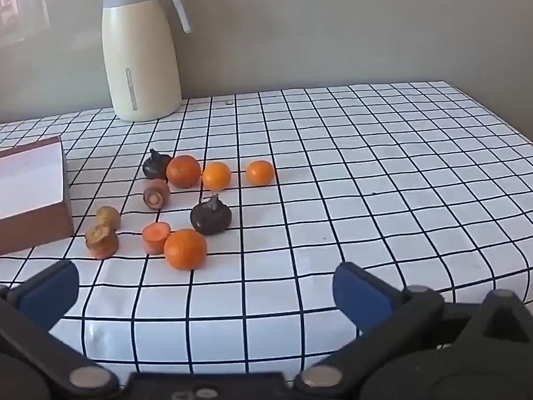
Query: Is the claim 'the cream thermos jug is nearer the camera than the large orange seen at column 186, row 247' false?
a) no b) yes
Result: b) yes
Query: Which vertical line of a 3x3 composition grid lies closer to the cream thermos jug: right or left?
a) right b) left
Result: b) left
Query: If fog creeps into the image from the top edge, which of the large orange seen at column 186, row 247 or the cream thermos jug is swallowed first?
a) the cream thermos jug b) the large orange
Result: a) the cream thermos jug
